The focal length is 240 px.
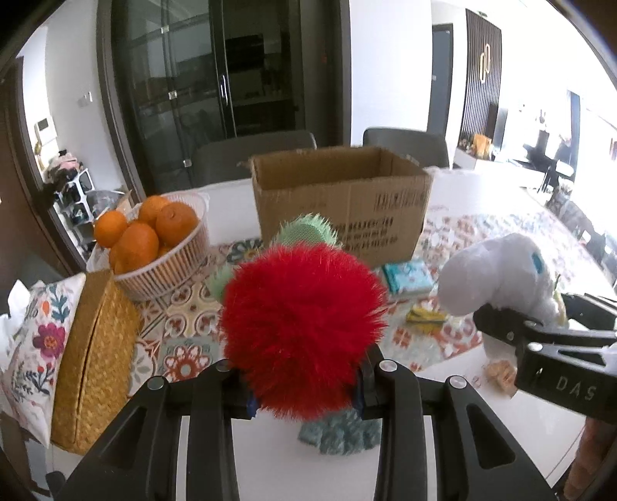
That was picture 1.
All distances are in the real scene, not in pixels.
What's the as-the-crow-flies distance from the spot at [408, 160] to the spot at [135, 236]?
16.4 in
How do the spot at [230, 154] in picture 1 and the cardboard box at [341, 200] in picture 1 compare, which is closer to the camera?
The cardboard box at [341, 200] in picture 1
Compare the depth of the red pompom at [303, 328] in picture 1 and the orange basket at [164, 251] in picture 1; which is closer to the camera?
The red pompom
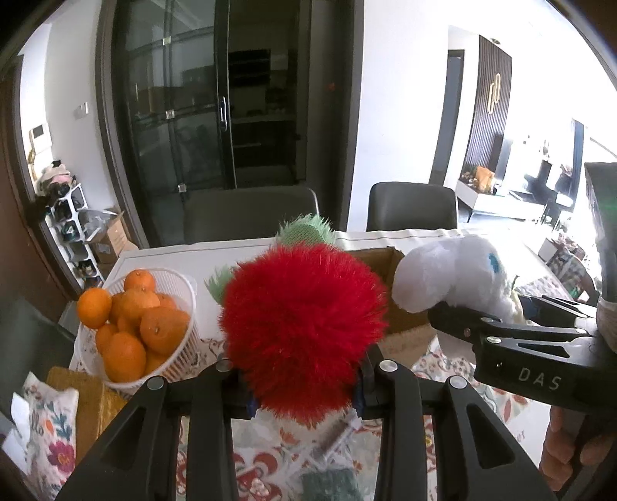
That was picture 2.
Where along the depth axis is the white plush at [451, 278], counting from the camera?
4.2 in
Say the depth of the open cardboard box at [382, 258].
13.7 in
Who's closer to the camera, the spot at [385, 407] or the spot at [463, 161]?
The spot at [385, 407]
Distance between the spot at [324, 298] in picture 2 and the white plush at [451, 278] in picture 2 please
2.9 in
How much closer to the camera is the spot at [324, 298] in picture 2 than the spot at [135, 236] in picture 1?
7.4 in
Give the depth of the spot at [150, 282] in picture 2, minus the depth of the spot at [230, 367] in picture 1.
11.8 in
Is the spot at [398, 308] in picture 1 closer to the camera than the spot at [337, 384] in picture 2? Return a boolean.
False
